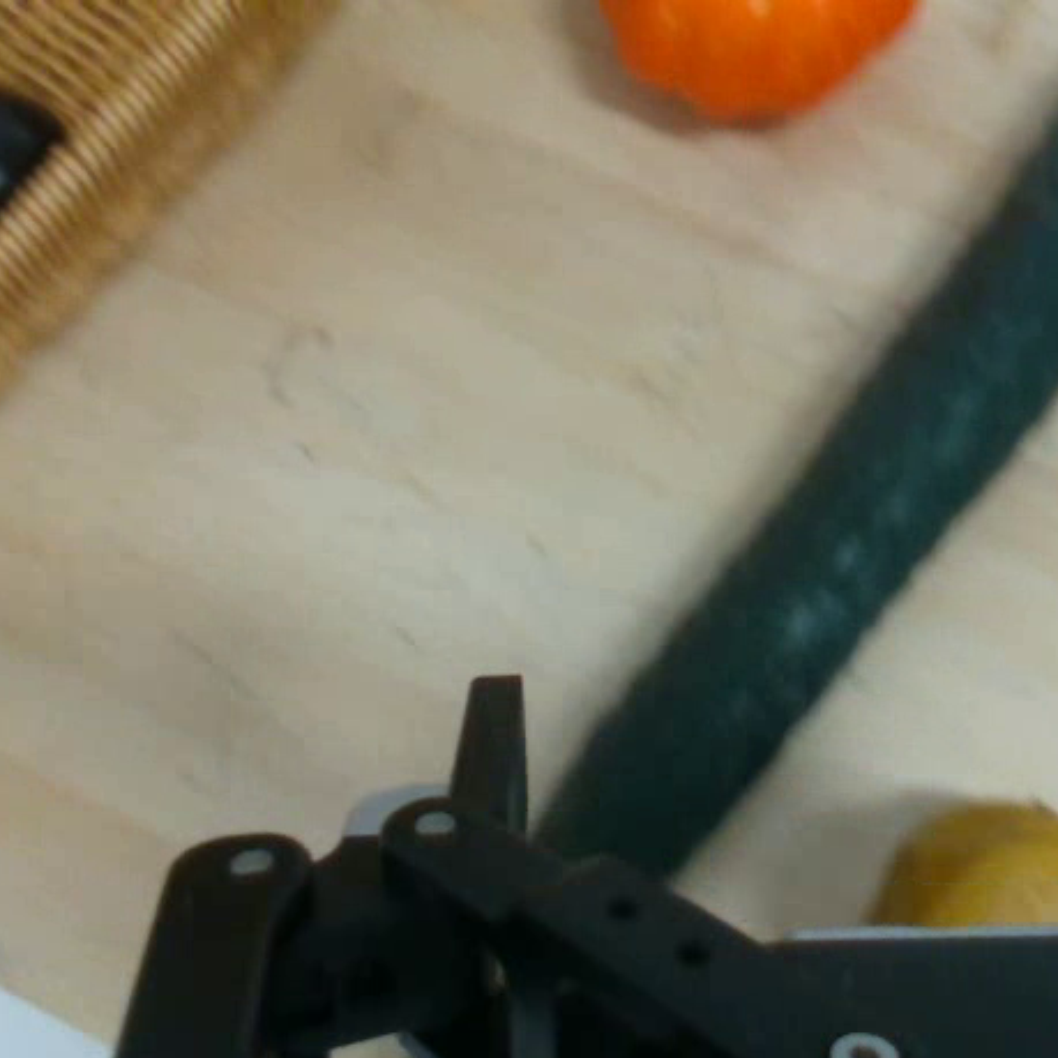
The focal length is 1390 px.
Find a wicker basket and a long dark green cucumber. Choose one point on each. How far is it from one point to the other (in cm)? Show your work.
Wicker basket: at (67, 206), depth ≈ 29.3 cm
Long dark green cucumber: at (943, 441), depth ≈ 30.1 cm
Difference across the image ≈ 19.1 cm
Depth difference = 30.1 - 29.3 = 0.8 cm
Straight-line distance = √(difference across the image² + depth difference²) = √(19.1² + 0.8²) = 19.1 cm
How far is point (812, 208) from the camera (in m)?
0.345
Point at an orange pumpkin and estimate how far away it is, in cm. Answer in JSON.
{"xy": [750, 47], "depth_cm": 32.3}
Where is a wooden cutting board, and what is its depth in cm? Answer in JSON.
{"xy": [321, 533], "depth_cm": 32.6}
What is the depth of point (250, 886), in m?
0.124
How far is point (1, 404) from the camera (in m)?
0.333
